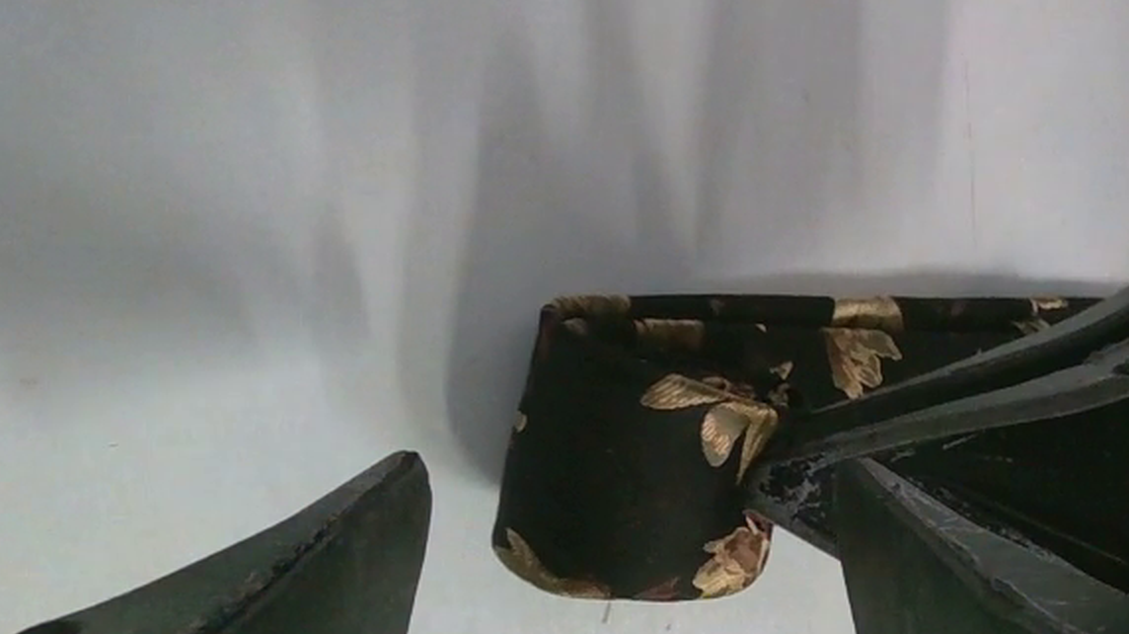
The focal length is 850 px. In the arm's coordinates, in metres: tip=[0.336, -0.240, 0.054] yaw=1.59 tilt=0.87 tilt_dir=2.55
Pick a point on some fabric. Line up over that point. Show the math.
Fabric: pixel (670, 376)
Where the gripper would land: (601, 463)
Gap right in the picture ≈ 0.013 m
Gap up in the picture ≈ 0.015 m
Picture right, in the arm's axes = (cos(yaw), sin(yaw)) = (cos(1.59), sin(1.59)) = (-0.019, 1.000)
Picture up, in the arm's axes = (-sin(yaw), cos(yaw)) = (-1.000, -0.019)
Move = gap right × picture right + gap up × picture up = 0.013 × (-0.019, 1.000) + 0.015 × (-1.000, -0.019) = (-0.015, 0.013) m
New position = tip + move = (0.336, -0.240) + (-0.015, 0.013) = (0.321, -0.227) m
Distance to move = √((-0.015)² + 0.013²) = 0.01985 m
Lined up before moving (within 0.02 m)? 0.01985 < 0.02, so yes
